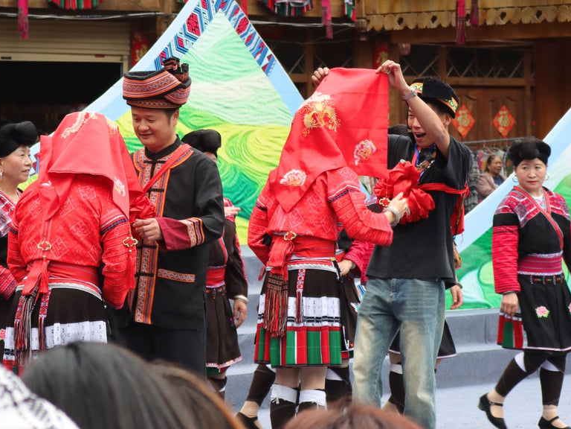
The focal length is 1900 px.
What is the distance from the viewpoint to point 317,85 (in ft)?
29.7

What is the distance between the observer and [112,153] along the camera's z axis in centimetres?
726

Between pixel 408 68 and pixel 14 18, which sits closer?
pixel 14 18

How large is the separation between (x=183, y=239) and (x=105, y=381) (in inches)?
199

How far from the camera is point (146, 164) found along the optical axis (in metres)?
7.72

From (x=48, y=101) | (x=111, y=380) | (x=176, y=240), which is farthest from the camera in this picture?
(x=48, y=101)

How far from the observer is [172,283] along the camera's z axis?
24.4ft

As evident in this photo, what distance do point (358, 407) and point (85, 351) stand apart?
21.4 inches

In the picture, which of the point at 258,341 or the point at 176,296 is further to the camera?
the point at 258,341

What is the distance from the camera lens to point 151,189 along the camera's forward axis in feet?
24.9

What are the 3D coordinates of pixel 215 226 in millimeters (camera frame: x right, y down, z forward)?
(-275, 48, 7415)

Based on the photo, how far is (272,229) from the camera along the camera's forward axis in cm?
914

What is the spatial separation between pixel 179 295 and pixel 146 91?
0.82m

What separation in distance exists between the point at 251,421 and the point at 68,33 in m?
12.0

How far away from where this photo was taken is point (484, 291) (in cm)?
1532

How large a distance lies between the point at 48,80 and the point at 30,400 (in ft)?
76.9

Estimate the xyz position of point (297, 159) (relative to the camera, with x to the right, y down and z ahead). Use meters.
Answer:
(0.05, -0.26, 9.01)

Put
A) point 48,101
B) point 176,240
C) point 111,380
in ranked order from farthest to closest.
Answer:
point 48,101, point 176,240, point 111,380

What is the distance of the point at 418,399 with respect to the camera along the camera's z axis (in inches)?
305

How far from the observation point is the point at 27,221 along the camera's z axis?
7200 millimetres

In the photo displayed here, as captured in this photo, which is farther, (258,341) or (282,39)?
(282,39)

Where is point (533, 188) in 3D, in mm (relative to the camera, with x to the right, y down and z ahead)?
(1429, -152, 10948)

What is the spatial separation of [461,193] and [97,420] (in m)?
5.95
